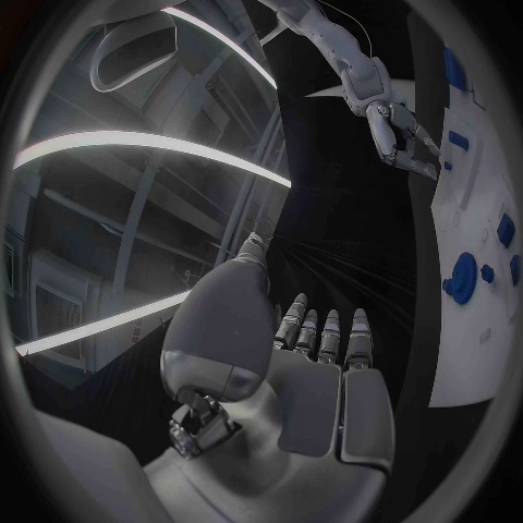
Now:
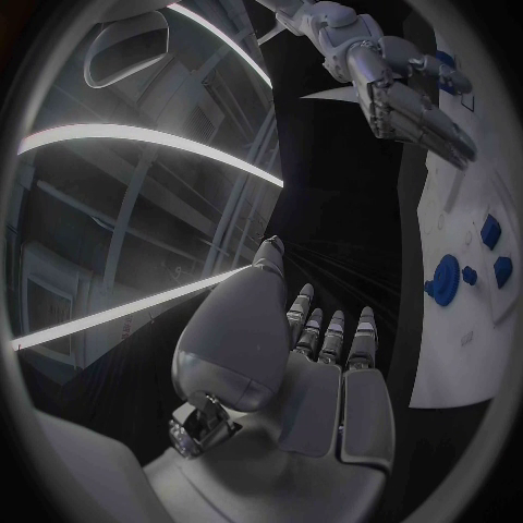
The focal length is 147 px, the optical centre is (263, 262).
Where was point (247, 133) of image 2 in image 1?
[253, 134]
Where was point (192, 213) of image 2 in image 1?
[200, 216]
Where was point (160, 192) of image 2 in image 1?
[168, 196]
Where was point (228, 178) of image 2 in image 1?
[235, 180]
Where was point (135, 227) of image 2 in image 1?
[144, 232]
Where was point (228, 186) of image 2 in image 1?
[235, 189]
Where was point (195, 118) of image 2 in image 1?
[200, 121]
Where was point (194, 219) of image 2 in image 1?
[202, 222]
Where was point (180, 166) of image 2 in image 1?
[187, 170]
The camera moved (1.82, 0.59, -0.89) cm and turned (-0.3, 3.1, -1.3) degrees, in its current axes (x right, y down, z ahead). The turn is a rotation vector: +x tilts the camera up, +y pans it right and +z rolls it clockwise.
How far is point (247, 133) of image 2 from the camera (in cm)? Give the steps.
In image 1: (253, 134)
Lens distortion: too large to triangulate
Estimated depth ≈ 261.4 cm
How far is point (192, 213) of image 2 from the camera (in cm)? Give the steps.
In image 1: (200, 216)
Lens distortion: too large to triangulate
Estimated depth ≈ 215.0 cm
